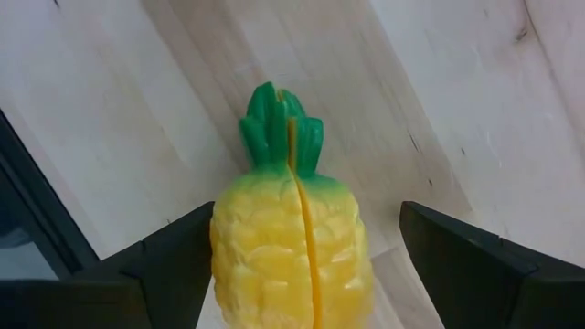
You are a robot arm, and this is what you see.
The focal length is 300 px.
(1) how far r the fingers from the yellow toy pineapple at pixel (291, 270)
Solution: Roughly 1.4 inches.
